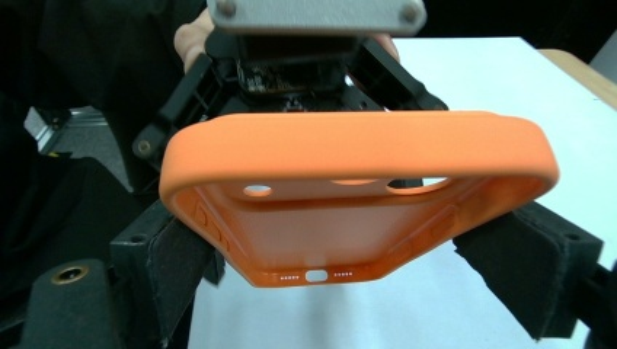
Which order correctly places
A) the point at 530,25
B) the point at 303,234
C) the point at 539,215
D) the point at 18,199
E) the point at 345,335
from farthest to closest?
the point at 530,25, the point at 18,199, the point at 345,335, the point at 303,234, the point at 539,215

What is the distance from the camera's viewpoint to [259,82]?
13.7 cm

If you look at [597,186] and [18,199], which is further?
[597,186]

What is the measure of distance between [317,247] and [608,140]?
42.6 centimetres

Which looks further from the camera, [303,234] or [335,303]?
[335,303]

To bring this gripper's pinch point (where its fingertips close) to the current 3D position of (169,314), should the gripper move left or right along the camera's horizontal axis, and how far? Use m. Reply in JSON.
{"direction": "left", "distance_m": 0.040}

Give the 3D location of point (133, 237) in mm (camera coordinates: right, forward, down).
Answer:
(-36, 66, 13)

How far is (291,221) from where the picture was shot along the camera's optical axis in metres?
0.086

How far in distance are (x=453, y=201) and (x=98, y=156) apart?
1316mm

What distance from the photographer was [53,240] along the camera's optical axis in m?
0.245

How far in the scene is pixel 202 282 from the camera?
23.1 cm

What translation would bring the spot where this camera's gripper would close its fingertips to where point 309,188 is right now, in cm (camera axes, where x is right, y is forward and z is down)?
(-0.9, -4.4, -0.3)

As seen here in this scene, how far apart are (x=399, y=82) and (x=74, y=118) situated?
58.85 inches

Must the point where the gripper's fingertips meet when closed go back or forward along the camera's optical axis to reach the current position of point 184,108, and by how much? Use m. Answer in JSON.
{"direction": "forward", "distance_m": 0.024}

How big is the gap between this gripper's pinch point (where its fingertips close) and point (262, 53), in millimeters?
60

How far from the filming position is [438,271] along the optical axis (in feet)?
0.799

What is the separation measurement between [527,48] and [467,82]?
185 millimetres

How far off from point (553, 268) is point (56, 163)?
0.378 m

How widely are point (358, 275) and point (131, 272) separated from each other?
0.428 feet

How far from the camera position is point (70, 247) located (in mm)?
243

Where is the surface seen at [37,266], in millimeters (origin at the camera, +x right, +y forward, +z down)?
(-199, 231, 68)

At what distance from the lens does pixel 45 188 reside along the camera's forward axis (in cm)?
27.5

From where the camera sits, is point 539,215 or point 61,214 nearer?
point 539,215

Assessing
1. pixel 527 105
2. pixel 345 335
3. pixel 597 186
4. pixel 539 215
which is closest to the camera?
pixel 539 215

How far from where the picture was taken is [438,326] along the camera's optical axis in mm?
215

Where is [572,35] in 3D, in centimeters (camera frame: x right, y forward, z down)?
(102.6, 121.8, -53.7)

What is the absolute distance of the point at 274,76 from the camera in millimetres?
138
